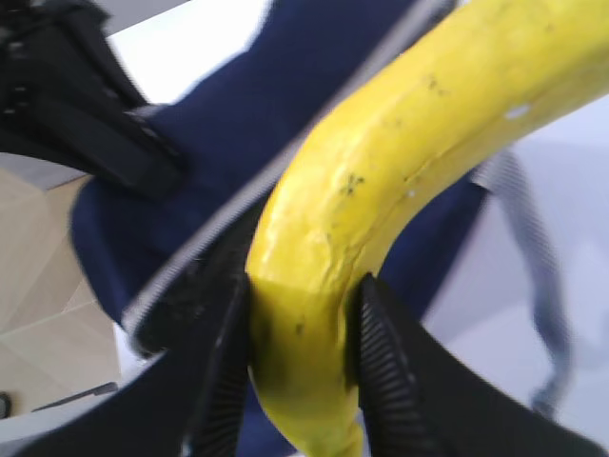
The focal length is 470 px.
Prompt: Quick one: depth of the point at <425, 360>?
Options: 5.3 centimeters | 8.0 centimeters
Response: 8.0 centimeters

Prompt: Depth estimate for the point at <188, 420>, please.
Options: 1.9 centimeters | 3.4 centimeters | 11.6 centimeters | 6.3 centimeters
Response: 6.3 centimeters

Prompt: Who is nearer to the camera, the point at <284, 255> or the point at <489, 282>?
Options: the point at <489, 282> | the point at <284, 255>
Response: the point at <284, 255>

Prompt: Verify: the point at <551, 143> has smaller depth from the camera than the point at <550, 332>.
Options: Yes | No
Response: No

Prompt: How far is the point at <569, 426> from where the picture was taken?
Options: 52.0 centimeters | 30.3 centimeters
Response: 30.3 centimeters

